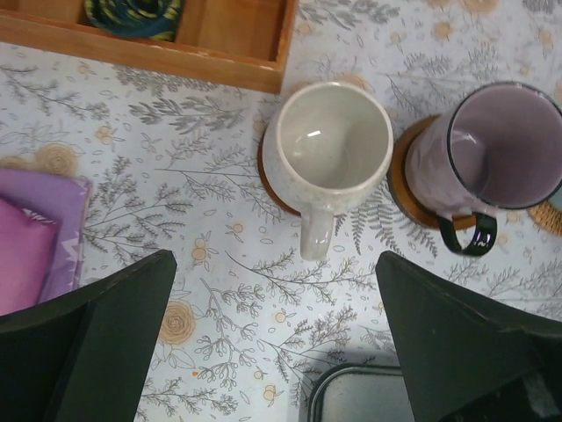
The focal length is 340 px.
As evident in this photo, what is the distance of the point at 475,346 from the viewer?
0.077 meters

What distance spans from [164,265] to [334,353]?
0.721 ft

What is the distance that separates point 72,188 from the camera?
29.3cm

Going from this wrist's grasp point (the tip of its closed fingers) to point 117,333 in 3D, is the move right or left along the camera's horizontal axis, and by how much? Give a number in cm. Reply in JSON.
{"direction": "left", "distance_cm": 4.5}

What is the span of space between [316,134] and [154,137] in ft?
0.489

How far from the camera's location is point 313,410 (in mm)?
293

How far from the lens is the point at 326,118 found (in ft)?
0.912

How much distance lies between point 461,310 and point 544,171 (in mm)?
220

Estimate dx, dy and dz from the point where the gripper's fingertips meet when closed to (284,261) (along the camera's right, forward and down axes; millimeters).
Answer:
(5, 162, 23)

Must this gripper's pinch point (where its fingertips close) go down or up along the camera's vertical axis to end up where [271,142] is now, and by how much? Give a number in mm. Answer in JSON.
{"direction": "up", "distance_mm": 68}

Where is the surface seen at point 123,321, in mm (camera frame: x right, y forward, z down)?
(-48, 103, 32)

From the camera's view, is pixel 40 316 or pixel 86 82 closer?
pixel 40 316

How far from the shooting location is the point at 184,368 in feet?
0.992

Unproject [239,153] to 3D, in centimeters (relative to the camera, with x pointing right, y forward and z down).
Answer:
(-4.1, 31.7, -5.8)

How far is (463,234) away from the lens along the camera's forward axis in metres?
0.319

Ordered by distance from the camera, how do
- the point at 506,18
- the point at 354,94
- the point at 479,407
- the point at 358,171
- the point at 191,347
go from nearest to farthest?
the point at 479,407, the point at 354,94, the point at 358,171, the point at 191,347, the point at 506,18

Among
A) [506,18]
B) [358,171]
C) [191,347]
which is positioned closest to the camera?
[358,171]

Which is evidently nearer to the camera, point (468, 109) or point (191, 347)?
point (468, 109)

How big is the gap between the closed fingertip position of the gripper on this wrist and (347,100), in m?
0.145

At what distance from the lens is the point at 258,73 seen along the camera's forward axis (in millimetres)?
286

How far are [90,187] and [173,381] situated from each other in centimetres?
18.8

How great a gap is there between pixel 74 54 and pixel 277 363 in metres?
0.340

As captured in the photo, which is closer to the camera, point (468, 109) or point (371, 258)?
point (468, 109)

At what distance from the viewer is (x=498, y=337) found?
6.9cm

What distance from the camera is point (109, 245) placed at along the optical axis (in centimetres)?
30.7

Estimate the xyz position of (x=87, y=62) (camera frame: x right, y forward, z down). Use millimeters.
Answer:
(-184, 318, -144)

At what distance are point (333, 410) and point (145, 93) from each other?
33.7cm
